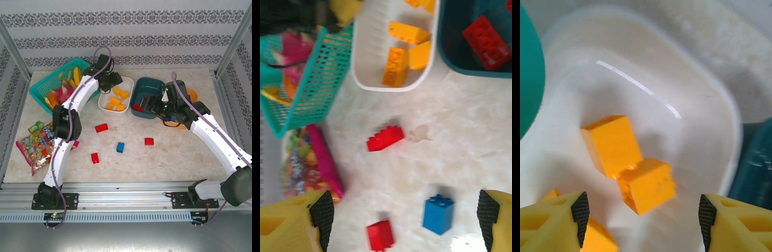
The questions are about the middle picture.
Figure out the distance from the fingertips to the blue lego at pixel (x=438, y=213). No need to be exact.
24 centimeters
